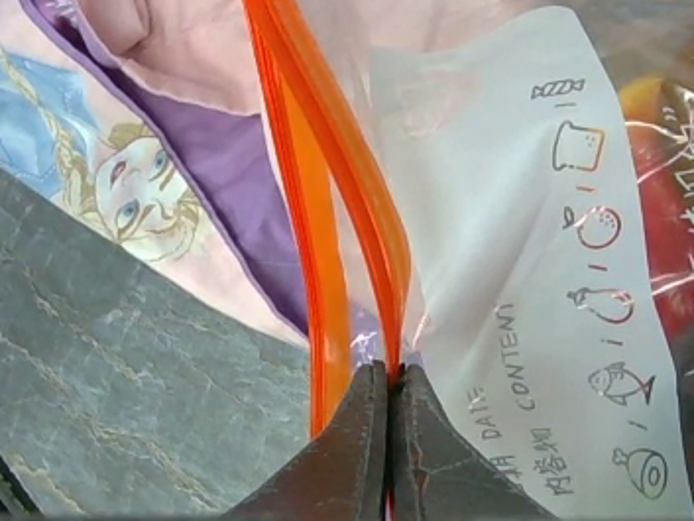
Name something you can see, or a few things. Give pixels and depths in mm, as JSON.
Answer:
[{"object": "zip-top bag", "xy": [557, 307], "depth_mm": 144}]

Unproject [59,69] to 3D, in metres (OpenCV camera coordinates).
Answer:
(-0.126, -0.084, 0.350)

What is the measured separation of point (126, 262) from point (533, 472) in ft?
0.822

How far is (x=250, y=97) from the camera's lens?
1.089 ft

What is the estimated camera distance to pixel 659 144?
0.462 ft

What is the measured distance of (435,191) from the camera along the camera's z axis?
0.156 metres

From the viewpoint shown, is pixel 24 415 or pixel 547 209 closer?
pixel 547 209

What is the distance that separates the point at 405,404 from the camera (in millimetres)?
118

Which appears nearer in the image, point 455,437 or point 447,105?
point 455,437

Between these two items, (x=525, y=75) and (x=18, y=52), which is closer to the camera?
(x=525, y=75)

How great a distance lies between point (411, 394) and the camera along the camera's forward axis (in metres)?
0.123

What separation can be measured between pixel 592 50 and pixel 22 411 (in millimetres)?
304

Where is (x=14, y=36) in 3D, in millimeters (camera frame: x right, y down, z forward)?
(-146, -99, 352)

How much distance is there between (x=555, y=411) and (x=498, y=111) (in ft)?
0.201

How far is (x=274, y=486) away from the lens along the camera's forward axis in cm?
8.8

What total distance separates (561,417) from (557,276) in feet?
0.088

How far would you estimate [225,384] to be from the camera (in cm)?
31.7

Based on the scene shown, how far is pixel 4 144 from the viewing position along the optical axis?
38.2cm
